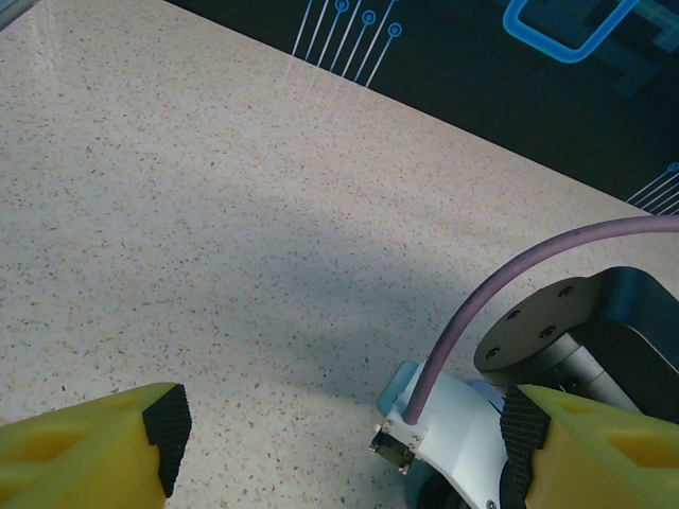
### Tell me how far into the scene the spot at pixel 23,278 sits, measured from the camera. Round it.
28 centimetres

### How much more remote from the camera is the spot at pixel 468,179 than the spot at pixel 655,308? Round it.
42 centimetres

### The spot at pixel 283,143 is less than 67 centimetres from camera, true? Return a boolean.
true

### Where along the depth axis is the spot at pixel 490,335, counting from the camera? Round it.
19 centimetres

